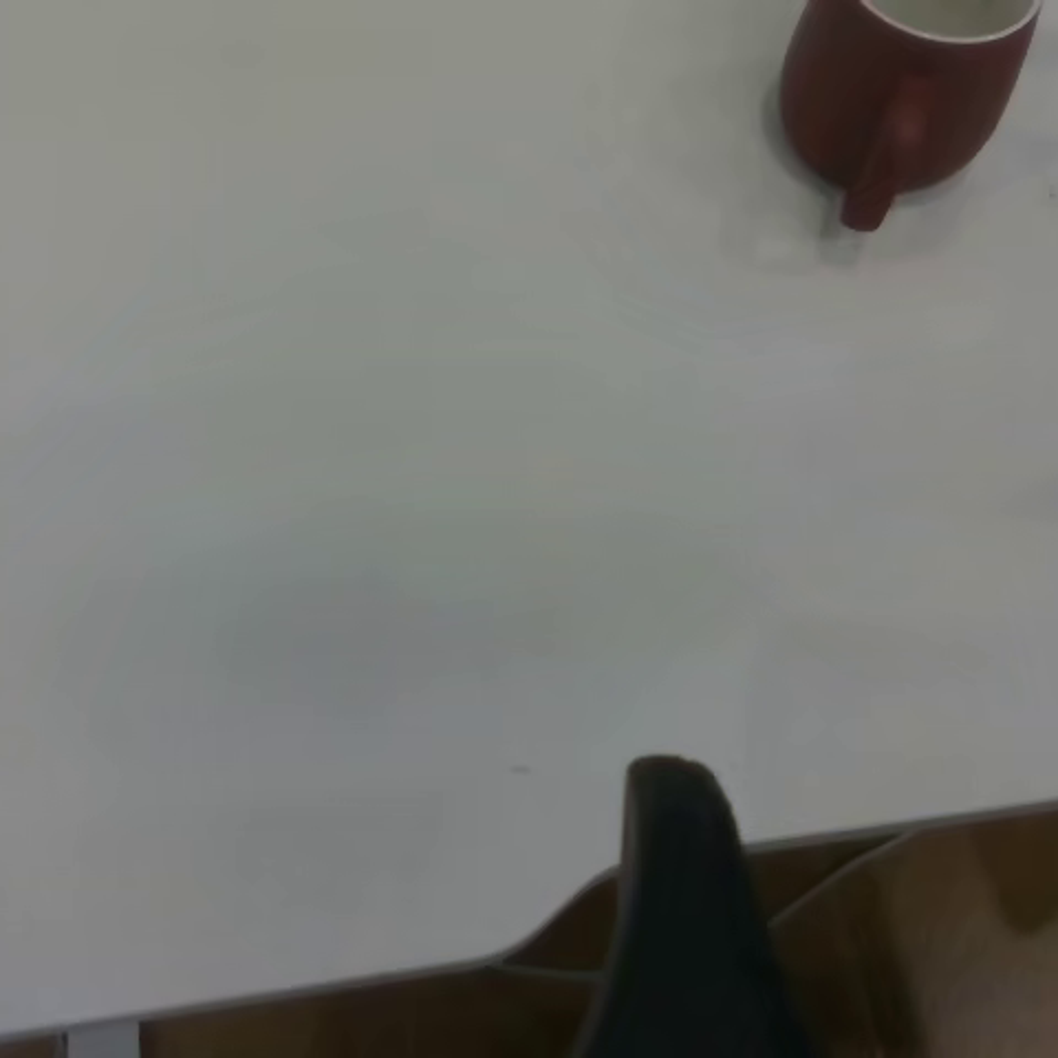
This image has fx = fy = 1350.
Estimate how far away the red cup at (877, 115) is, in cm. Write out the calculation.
True span ≈ 8.7 cm
Opposite edges: (781, 115), (1001, 115)
Span in pixels = 1001 - 781 = 220 px
Depth = focal length · true span / span in pixels = 1350 · 8.7 / 220 = 53.4 cm
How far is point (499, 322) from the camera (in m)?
0.547
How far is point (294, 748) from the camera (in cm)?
46.9
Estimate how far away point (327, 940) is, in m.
0.442
